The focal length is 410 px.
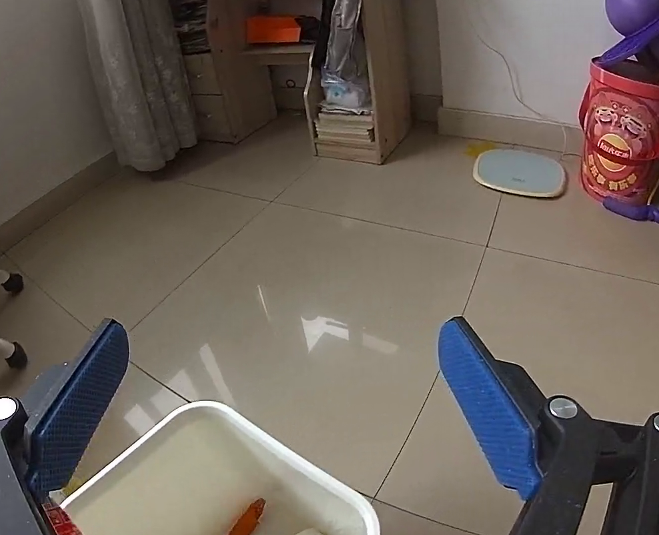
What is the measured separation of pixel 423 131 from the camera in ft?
4.505

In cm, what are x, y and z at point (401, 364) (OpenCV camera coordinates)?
(12.4, 16.8, 69.1)

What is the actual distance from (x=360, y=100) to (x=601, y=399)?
0.997 meters

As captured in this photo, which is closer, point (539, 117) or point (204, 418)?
point (204, 418)

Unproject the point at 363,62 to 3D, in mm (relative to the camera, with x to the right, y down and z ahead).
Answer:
(103, -559, 1034)

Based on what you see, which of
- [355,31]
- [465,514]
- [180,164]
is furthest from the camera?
[180,164]

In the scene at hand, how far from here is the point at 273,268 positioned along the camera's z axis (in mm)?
921

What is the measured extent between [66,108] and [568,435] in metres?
1.583

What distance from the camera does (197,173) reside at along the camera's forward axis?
1332 millimetres

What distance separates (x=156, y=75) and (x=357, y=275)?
37.55 inches

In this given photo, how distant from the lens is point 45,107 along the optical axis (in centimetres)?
109.2

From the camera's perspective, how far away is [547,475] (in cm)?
5.8

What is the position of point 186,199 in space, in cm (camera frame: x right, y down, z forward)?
(-44.0, -20.6, 120.5)

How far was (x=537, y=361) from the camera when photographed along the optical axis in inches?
25.43

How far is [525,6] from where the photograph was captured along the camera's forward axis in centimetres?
92.6

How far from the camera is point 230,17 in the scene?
4.138 feet

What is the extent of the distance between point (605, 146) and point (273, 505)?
3.450 feet

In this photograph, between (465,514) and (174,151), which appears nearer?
(465,514)

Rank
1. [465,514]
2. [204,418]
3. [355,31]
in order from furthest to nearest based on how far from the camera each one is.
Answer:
[355,31]
[465,514]
[204,418]

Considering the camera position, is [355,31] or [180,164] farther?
[180,164]

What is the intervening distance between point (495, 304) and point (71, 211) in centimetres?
133.6

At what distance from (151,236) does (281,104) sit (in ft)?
3.007

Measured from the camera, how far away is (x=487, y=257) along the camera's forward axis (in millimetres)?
859
